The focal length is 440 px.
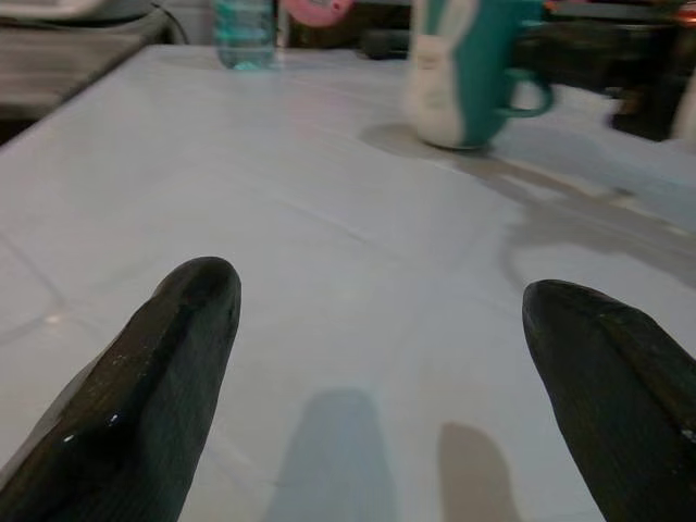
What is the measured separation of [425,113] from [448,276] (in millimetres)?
164

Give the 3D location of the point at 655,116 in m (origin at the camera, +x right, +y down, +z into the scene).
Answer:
(0.144, -0.068, 0.209)

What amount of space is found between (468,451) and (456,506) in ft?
0.052

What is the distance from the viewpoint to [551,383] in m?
0.088

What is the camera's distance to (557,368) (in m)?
0.086

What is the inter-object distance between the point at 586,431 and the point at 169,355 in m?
0.070

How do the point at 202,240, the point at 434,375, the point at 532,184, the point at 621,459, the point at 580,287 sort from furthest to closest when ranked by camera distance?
the point at 532,184, the point at 202,240, the point at 434,375, the point at 580,287, the point at 621,459

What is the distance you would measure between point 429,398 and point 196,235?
129mm

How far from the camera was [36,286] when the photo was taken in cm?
16.6

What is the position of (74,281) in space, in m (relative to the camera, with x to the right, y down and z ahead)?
(-0.107, 0.008, 0.170)

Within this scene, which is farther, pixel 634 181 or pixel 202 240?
pixel 634 181

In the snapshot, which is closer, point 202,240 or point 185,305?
point 185,305

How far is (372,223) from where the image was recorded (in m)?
0.222

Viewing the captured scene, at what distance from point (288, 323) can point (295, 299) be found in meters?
0.014

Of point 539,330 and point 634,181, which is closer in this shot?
point 539,330

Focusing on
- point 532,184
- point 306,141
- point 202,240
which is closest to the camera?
point 202,240

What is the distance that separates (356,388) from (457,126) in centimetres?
22.3

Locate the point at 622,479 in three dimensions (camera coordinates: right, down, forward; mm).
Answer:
(41, 33, 67)

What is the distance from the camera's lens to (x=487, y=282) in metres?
0.185

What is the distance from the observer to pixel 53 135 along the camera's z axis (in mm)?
308

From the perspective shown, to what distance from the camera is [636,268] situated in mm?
202

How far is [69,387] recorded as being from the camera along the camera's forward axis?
63 millimetres

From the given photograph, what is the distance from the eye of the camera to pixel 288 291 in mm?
172
